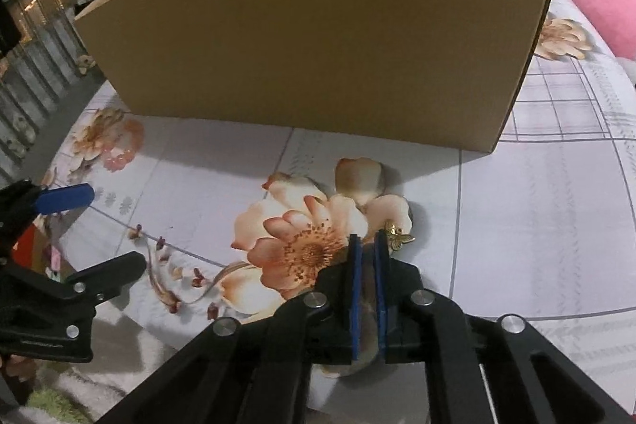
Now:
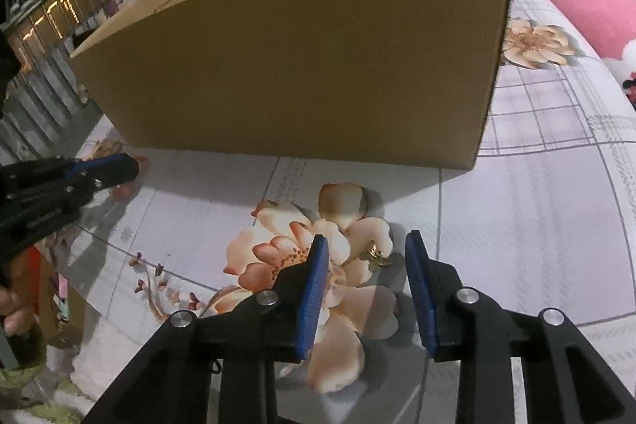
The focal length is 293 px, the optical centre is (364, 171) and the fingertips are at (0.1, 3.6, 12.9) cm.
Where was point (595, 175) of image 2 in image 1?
[608, 169]
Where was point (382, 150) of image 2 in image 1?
[401, 127]
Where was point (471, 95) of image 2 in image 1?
[498, 79]
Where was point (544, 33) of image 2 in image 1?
[562, 26]
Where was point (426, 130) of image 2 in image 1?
[452, 110]
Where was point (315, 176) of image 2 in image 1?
[331, 150]
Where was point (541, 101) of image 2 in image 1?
[559, 92]
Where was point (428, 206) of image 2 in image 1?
[447, 188]
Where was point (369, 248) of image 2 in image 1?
[388, 226]
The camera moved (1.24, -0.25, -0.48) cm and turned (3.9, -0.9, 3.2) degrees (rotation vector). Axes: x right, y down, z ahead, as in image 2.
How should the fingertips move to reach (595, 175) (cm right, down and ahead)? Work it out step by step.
Match in image 1: (608, 169)
Lens distortion: too large to triangulate
Estimated depth ~ 12.5 cm
Right of the camera ~ 12.8 cm
Down from the camera ~ 0.2 cm
Offset = (right, down, depth) - fingertips = (12.8, 0.2, 12.5) - (0.1, 3.6, 12.9) = (12.7, -3.4, -0.4) cm
Between the fingers? no
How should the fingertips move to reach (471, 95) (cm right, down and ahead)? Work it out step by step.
Match in image 1: (498, 79)
Lens distortion: too large to triangulate
Estimated depth ~ 11.5 cm
Right of the camera ~ 4.5 cm
Down from the camera ~ -3.2 cm
Offset = (right, down, depth) - fingertips = (4.5, -3.2, 11.5) - (0.1, 3.6, 12.9) = (4.4, -6.8, -1.4) cm
Between the fingers? no
